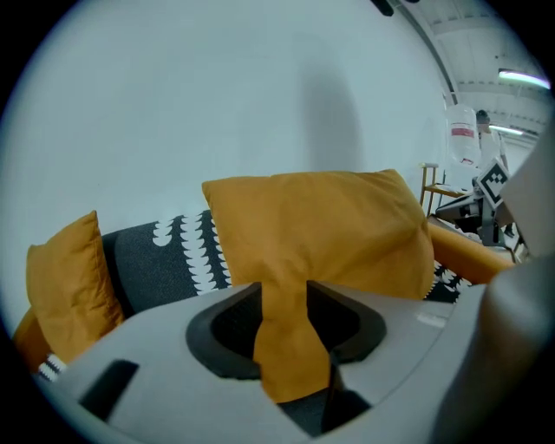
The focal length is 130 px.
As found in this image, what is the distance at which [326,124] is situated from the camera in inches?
11.82

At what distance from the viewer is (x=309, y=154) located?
314mm

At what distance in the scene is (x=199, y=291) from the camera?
22.3cm

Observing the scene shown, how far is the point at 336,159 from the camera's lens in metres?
0.346

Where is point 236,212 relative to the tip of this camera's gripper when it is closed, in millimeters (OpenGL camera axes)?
(-66, 64, -55)

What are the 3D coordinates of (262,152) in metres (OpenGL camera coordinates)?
(-0.042, 0.154, -0.277)

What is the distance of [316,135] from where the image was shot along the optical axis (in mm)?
304

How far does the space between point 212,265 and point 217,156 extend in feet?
0.742

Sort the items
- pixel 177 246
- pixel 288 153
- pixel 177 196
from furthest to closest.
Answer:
pixel 288 153 > pixel 177 196 > pixel 177 246

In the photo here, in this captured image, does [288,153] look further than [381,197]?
Yes

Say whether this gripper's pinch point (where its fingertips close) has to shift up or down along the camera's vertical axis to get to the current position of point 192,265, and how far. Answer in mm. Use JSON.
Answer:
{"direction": "down", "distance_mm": 37}

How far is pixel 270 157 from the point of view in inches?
11.28

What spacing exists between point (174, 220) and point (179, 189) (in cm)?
6.8

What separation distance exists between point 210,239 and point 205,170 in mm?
147

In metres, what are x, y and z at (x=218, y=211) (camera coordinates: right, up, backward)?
(-0.084, 0.012, -0.168)

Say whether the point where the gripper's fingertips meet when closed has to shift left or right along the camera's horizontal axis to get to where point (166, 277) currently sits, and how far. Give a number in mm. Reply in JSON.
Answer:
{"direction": "left", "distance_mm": 239}

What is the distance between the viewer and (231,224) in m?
0.164

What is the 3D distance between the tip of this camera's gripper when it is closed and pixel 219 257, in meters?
0.180

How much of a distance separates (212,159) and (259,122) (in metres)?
0.134

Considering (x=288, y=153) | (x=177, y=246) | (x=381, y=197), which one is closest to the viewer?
(x=381, y=197)

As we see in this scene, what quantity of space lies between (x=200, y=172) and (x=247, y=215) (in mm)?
180

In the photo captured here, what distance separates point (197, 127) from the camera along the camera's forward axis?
0.212 meters

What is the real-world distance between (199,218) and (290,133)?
0.282 m

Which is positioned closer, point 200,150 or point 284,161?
point 200,150

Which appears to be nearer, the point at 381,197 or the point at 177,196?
the point at 381,197

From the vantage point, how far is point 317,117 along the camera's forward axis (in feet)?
0.940

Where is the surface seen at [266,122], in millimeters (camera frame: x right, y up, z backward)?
(-32, 220, -256)
